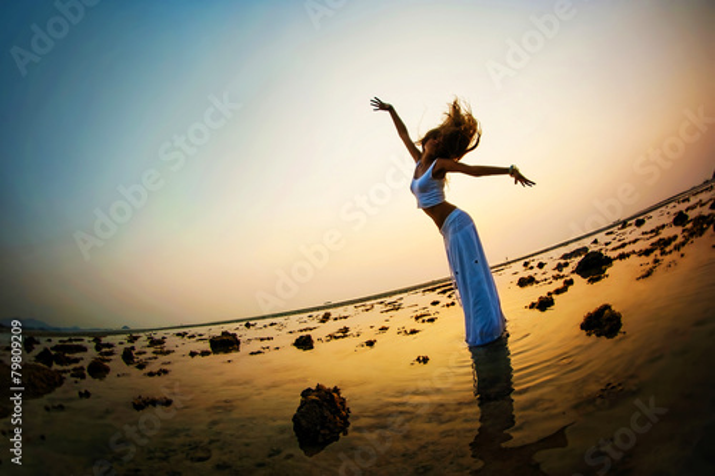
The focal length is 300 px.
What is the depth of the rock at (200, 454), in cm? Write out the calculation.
Opposite edges: (188, 454), (212, 454)
True span: about 26.4 cm
Span in pixels = 212 - 188 = 24 px
Depth = focal length * true span / span in pixels = 300 * 26.4 / 24 = 330.0 cm
